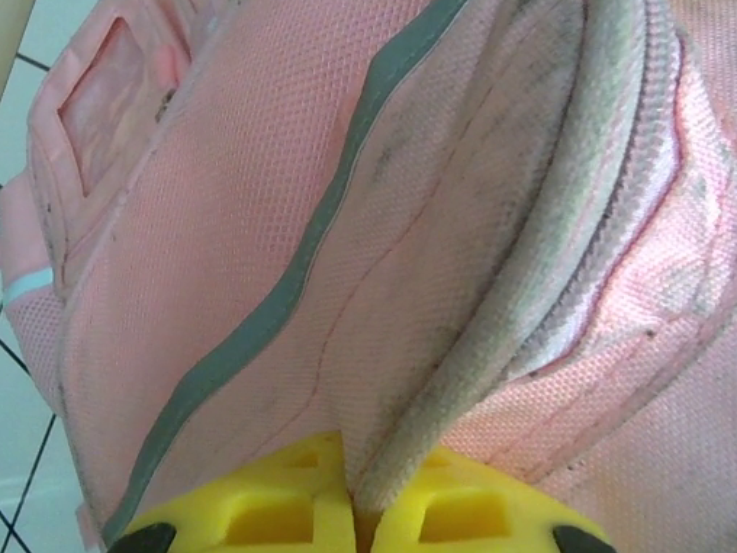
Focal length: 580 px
From the viewpoint of this photo, pixel 573,414 is 0.080 meters away.
Pixel 334,218 has a depth from the camera of 0.099 meters.
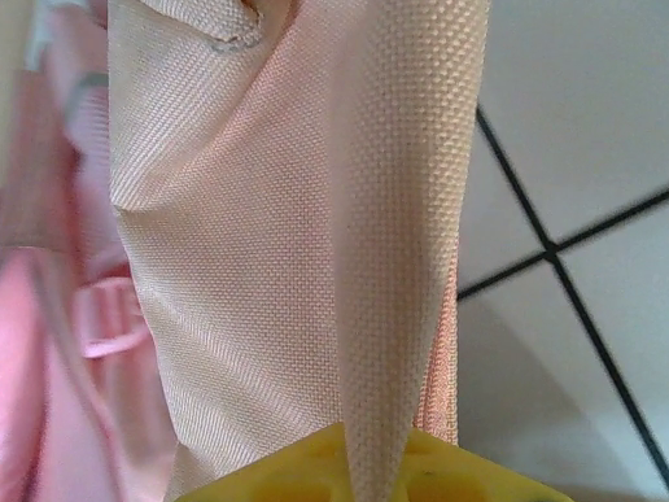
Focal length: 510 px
From the viewpoint of this photo, pixel 419,88 is 0.068 meters away.
Pixel 510,121 has a depth from the camera of 0.157 meters.
